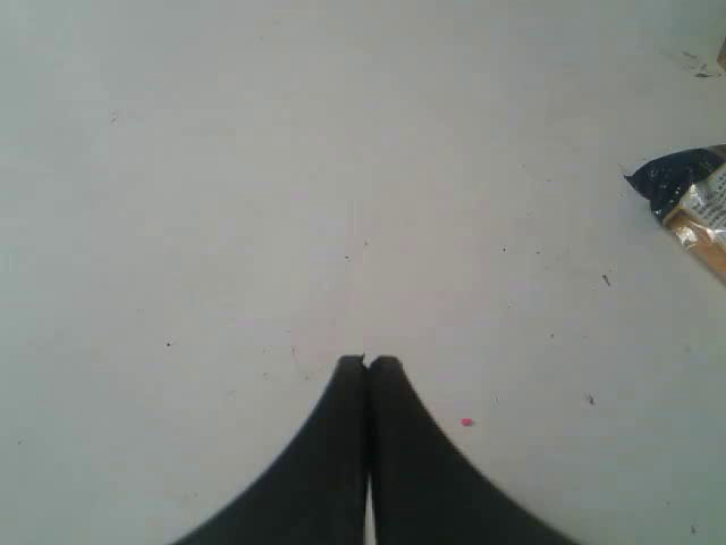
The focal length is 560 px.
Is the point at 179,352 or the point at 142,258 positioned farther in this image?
the point at 142,258

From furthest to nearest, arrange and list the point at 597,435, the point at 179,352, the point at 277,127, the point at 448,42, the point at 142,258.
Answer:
the point at 448,42, the point at 277,127, the point at 142,258, the point at 179,352, the point at 597,435

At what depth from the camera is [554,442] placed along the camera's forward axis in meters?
0.234

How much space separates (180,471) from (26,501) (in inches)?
2.47

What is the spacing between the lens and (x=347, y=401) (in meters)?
0.094

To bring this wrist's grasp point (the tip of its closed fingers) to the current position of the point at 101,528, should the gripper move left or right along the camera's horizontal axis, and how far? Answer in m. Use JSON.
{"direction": "left", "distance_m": 0.104}

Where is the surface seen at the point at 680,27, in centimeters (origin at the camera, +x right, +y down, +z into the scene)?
(28.5, -19.7, 50.5)

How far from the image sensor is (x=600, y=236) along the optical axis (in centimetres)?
32.0

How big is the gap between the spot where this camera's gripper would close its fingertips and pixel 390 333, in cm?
16.0

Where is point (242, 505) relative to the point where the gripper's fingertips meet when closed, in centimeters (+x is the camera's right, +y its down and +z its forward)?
(-1.6, -0.1, -5.3)

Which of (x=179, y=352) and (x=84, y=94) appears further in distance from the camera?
(x=84, y=94)

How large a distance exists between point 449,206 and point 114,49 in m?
0.392

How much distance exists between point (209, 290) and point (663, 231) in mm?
257

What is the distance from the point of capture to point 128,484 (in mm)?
232

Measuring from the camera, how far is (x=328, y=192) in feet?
1.195

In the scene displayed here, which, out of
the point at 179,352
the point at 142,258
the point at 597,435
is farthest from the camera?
the point at 142,258

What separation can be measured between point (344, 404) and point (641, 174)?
0.949 feet

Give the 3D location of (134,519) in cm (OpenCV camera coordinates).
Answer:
(-9.0, 10.7, 22.2)

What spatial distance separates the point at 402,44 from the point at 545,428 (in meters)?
0.384

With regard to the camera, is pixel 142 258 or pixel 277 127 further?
pixel 277 127

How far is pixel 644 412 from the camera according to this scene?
0.241 meters

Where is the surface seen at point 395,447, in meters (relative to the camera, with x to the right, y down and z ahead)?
(0.005, 0.029, 0.081)

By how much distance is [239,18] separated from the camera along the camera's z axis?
0.582m

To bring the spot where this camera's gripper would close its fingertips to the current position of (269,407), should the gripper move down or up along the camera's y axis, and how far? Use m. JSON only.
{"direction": "down", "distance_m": 0.040}

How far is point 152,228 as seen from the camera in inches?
13.72

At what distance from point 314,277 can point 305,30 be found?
1.098ft

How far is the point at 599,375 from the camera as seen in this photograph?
0.838ft
